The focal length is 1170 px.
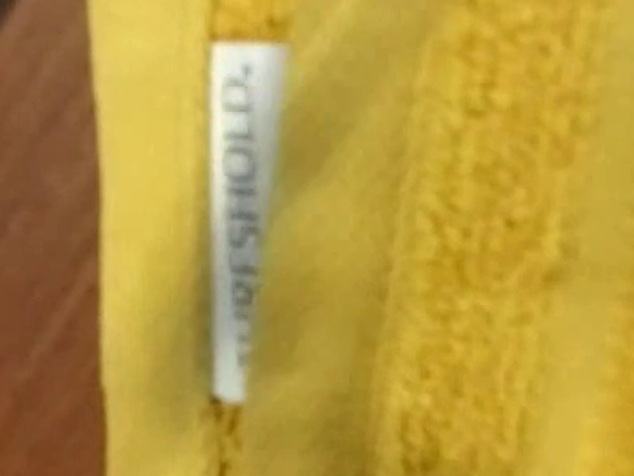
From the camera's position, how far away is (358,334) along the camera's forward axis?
150mm

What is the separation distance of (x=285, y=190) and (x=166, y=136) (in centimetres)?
1.7

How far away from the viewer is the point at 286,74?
0.489 feet

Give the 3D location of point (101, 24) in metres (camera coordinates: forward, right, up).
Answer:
(0.158, -0.026, 0.026)

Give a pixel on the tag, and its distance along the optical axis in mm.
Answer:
(240,234), 155 mm

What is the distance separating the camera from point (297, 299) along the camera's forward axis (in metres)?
0.15

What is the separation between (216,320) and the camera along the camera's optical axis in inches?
6.20

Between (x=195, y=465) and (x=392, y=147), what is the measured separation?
0.05 meters

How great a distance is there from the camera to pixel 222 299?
0.515 ft

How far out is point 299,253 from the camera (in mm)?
151

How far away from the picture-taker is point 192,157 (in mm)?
156

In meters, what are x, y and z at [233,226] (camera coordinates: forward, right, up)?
(0.155, -0.010, 0.001)

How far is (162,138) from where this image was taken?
0.515 feet
